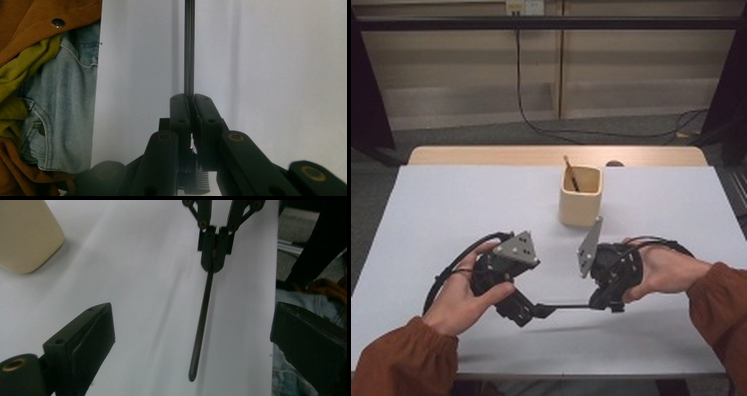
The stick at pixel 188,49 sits 0.123m from the camera.
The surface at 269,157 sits 0.150m from the camera.
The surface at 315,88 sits 0.146m from the camera.
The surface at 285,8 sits 0.150m from the camera.
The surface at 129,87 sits 0.171m from the camera.
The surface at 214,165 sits 0.079m from the camera.
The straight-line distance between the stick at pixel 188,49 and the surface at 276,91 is 0.087m.
